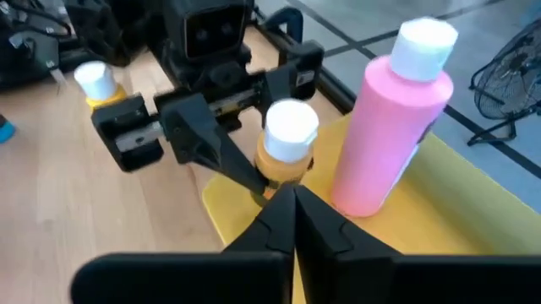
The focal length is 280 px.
If the camera stays put, does the translucent yellow tray located at (473, 210) need to go right or left to end up horizontally centred?
(A) left
(B) right
Answer:
(A) left
Compared with the translucent yellow tray located at (473, 210), is the tall pink bottle down or up in the picture?
(A) up
(B) down
Answer:
(A) up
State which way the tall pink bottle must move sideways for it to be horizontally centred in the photo.
(A) left
(B) right
Answer:
(A) left
Is the tall pink bottle too wide for fingers limited to a 0.7 in opening?
(A) No
(B) Yes
Answer:
(B) Yes
So to get the translucent yellow tray located at (473, 210) to the tall pink bottle, are we moving it closer to the camera or farther from the camera?
(A) closer
(B) farther
Answer:
(A) closer
